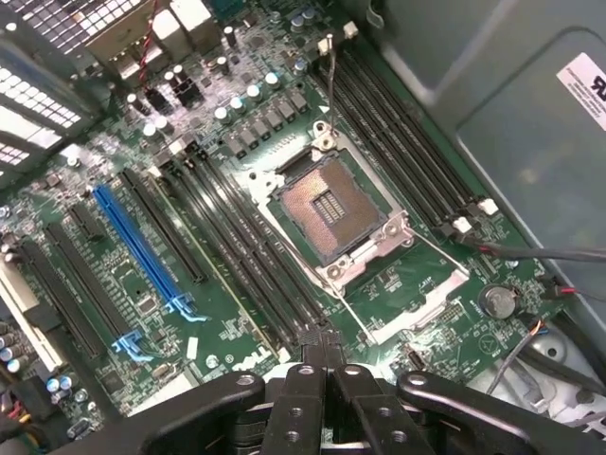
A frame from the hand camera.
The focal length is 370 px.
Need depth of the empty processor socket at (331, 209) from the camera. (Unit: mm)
246
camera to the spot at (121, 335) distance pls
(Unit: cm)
23.5
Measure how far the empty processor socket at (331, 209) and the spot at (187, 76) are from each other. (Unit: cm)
13.3
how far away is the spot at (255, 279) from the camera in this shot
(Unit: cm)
23.9
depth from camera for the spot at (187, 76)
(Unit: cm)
25.2
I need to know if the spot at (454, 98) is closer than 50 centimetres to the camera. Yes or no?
Yes
